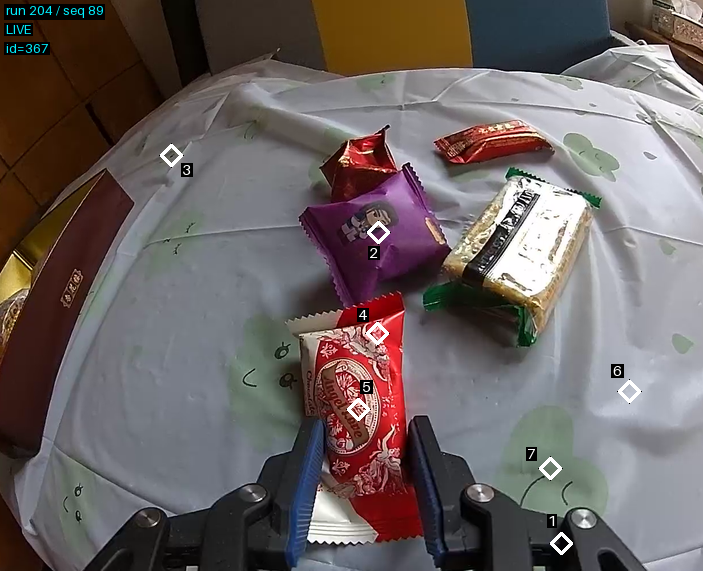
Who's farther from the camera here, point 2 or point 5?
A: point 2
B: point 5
A
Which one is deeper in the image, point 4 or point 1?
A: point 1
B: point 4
B
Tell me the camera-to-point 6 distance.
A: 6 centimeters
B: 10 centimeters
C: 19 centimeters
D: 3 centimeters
B
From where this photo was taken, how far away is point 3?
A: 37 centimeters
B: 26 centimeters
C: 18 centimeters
A
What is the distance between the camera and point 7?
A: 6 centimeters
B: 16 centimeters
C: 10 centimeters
C
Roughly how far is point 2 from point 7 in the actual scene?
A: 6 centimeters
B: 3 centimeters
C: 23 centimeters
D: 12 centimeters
D
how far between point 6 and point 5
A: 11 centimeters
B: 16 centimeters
A
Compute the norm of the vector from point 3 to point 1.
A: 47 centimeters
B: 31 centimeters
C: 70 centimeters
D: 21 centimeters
A
